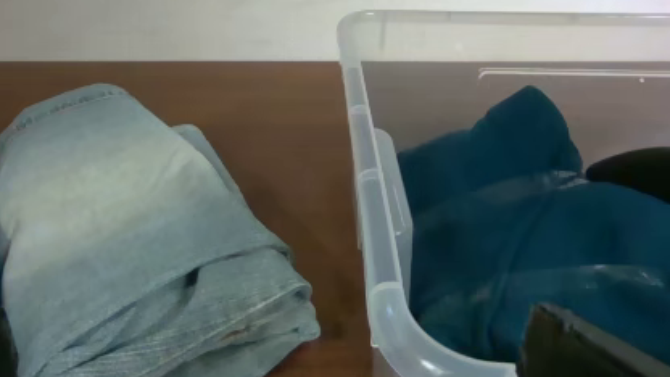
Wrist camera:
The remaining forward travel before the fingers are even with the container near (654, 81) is 268 millimeters.
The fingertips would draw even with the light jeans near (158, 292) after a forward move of 131 millimeters.
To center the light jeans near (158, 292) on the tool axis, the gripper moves 56 millimeters left and 107 millimeters down.
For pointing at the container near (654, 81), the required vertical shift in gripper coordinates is down.
